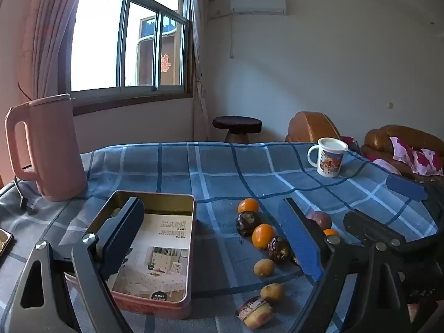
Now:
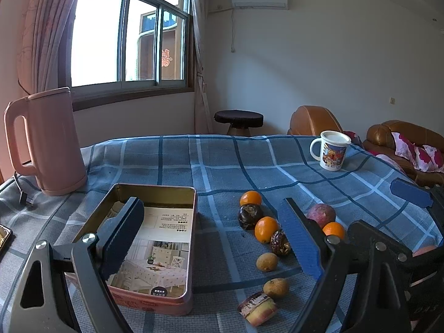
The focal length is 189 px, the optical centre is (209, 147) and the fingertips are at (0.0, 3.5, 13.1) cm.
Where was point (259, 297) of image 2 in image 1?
[256, 301]
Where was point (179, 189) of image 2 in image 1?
[178, 196]
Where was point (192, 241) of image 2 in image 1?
[191, 247]
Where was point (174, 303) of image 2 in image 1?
[174, 307]
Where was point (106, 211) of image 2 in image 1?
[106, 217]
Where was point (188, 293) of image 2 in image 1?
[187, 298]
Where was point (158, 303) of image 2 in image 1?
[158, 307]
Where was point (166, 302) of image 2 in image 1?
[166, 306]
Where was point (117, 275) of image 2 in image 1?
[118, 279]
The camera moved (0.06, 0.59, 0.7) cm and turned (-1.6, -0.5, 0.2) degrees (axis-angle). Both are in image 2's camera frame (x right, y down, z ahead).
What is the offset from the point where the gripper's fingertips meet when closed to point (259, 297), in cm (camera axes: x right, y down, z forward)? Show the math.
Match in image 1: (256, 301)
Lens distortion: too large to triangulate
Depth: about 13.7 cm
Right of the camera: about 4.9 cm
Down from the camera: about 14.7 cm
Offset = (right, down, depth) - fingertips = (4.9, 14.7, 13.7) - (0.0, 3.5, 13.1) = (4.9, 11.2, 0.6) cm
Between the fingers? no
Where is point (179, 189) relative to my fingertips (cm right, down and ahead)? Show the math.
Match in image 1: (178, 196)
Lens distortion: small
Without the rotation = (178, 196) rotated by (1.6, 0.5, -0.2) degrees = (180, 190)
Parallax in x = 180 - 179 = 1 px, too small to triangulate
Depth: about 30.8 cm
Right of the camera: about -5.0 cm
Down from the camera: about 7.0 cm
Offset = (right, down, depth) - fingertips = (-5.0, 7.0, 30.8) - (0.0, 3.5, 13.1) = (-5.0, 3.5, 17.7) cm
Between the fingers? no
